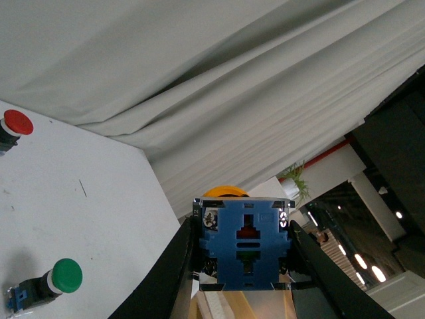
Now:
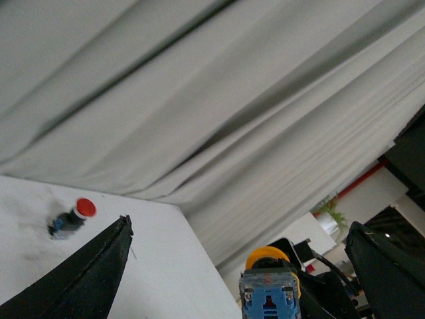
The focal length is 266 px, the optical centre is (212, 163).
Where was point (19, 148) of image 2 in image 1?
out of view
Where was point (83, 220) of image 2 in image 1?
[15, 138]
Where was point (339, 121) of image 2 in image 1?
[324, 81]
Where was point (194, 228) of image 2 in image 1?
[158, 176]
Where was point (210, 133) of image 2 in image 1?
[187, 64]
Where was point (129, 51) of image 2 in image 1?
out of view
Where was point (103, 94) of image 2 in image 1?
out of view
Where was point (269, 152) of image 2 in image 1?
[248, 104]
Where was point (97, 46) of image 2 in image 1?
out of view
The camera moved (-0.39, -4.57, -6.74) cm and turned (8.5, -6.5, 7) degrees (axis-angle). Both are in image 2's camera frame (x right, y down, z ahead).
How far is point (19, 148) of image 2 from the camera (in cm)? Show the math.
In image 1: out of view, so can't triangulate
Depth by eye ≈ 39.7 cm
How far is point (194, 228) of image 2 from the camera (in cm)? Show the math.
In image 1: (158, 176)
Lens distortion: small
With the camera's turn undone = (158, 176) rotated by (-8.5, 6.5, -7) degrees = (192, 220)
Shift in y = 220 − 228 = -8 px, too small to triangulate
Depth by eye ≈ 102.1 cm
